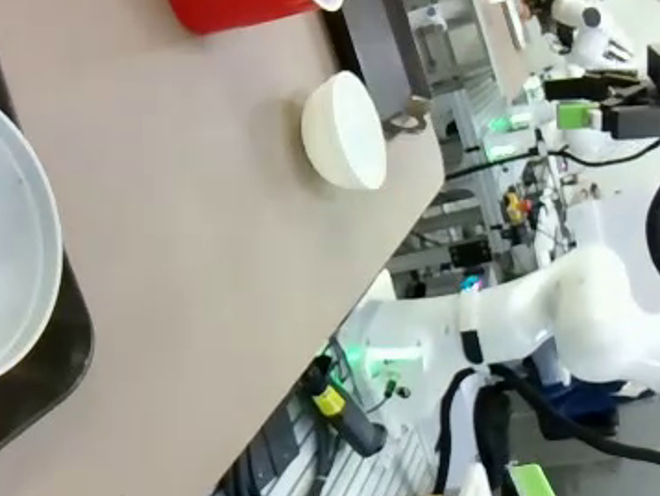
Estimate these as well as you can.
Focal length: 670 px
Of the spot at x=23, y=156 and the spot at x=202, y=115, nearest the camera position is the spot at x=23, y=156.
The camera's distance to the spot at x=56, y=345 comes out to 31 cm.
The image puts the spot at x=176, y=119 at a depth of 47 cm.
